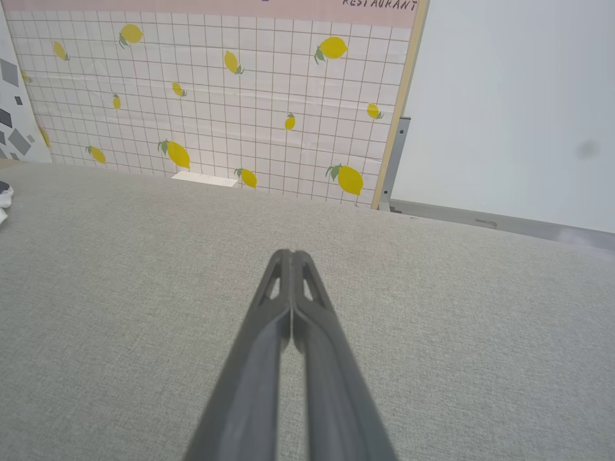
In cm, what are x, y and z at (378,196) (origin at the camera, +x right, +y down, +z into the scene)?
(21.9, -10.5, 99.1)

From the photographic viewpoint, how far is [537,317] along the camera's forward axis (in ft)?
1.100

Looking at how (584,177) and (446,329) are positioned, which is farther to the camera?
(584,177)

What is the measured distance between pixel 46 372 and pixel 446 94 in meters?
1.102

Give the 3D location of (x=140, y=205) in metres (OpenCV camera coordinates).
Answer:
(-0.234, -0.036, 0.427)

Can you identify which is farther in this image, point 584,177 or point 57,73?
point 584,177

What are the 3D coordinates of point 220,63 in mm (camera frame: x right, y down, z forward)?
(-239, -466, 856)

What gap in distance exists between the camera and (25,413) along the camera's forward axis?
204 millimetres

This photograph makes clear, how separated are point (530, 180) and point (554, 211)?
14.9cm

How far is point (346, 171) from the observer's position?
96.5 cm

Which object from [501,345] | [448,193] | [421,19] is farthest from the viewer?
[448,193]

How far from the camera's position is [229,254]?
1.159ft

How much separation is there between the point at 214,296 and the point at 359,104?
0.731m

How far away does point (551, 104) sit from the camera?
0.946 metres

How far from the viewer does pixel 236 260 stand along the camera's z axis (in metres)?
0.347

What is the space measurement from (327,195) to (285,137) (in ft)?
0.718

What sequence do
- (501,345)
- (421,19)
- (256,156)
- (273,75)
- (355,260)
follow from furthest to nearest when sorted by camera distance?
1. (256,156)
2. (273,75)
3. (421,19)
4. (355,260)
5. (501,345)

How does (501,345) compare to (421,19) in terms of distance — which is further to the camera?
(421,19)

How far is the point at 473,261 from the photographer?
0.406 metres

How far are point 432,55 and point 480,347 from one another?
0.902 metres

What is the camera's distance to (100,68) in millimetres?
907

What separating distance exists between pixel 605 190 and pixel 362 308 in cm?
117.3

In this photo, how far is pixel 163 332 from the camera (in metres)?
0.263
